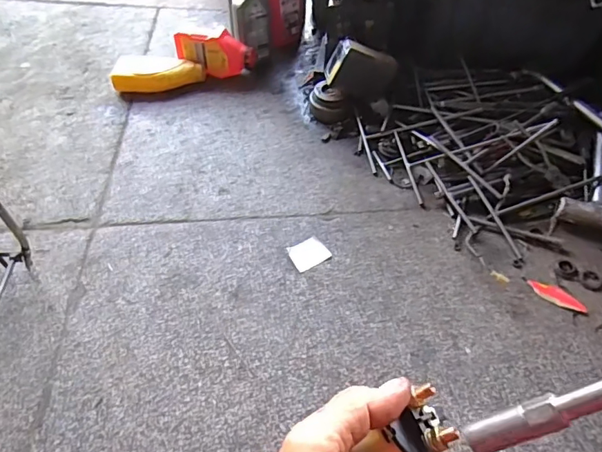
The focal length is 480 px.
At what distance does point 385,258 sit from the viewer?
0.919 meters

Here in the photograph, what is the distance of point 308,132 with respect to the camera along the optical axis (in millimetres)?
1176

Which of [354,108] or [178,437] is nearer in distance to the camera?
[178,437]

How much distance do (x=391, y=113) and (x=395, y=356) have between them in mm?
607

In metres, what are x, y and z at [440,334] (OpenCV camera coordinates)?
(0.233, 0.182, 0.817)

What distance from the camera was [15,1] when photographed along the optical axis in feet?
5.592

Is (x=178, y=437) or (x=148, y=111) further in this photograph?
(x=148, y=111)

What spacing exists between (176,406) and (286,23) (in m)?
1.123

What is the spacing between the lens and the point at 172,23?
156.2 cm

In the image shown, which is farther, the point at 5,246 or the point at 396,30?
the point at 396,30

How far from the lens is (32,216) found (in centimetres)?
97.0

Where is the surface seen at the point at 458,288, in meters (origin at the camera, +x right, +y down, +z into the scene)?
(0.283, 0.113, 0.881)

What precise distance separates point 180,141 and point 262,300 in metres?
0.505

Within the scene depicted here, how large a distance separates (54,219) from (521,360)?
92.2 cm

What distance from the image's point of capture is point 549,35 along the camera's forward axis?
1.180 metres

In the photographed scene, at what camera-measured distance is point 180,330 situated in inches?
31.58

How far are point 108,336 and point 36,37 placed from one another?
1.217m

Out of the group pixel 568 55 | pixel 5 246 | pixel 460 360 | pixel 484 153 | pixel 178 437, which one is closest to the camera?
pixel 178 437

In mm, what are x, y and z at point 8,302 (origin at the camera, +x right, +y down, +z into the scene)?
(-523, 137, 823)

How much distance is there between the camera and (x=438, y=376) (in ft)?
2.519

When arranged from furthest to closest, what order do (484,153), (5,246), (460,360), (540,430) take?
1. (484,153)
2. (5,246)
3. (460,360)
4. (540,430)

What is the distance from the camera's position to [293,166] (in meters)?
1.093

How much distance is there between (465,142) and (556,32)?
0.382 metres
